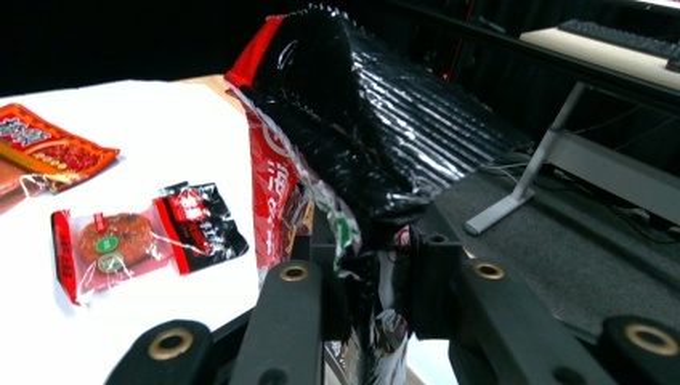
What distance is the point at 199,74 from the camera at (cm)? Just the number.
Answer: 140.6
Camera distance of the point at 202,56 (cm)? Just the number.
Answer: 137.8
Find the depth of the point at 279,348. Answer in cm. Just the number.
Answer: 5.1
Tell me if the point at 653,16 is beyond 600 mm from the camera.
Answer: Yes.
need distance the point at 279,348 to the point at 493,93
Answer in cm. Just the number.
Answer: 209.6
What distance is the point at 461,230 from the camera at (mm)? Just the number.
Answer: 1448
